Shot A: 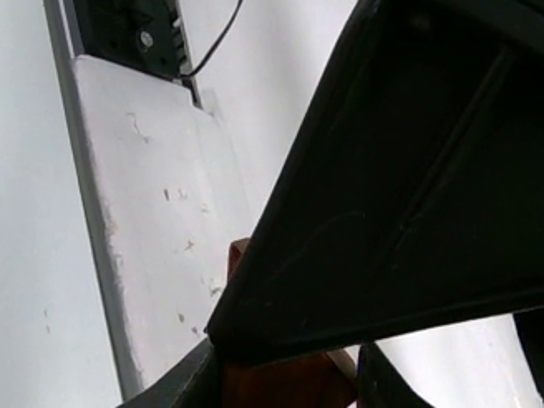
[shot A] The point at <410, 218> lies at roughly 10.9 cm from the camera.
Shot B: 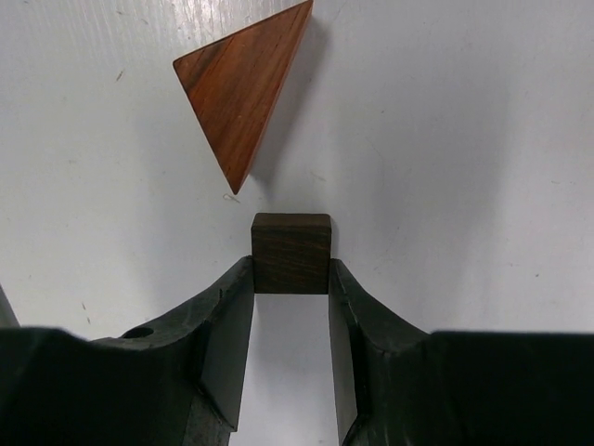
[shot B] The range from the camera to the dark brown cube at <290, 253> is 13.8 cm.
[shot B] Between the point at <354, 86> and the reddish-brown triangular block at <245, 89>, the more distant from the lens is the point at <354, 86>.
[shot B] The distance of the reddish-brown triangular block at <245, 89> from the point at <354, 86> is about 4.5 cm.
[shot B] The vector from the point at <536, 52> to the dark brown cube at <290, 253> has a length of 11.2 cm.
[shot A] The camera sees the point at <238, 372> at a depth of 13.2 cm.
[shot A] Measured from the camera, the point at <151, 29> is 45.0 cm away.
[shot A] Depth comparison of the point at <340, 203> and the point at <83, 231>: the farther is the point at <83, 231>.
